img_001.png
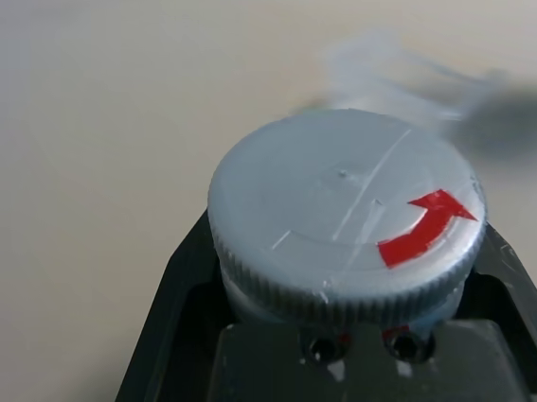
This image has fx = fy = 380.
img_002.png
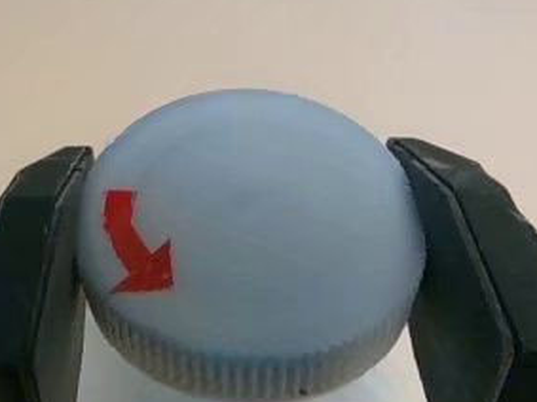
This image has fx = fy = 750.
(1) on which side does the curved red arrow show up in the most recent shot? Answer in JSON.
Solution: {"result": "left"}
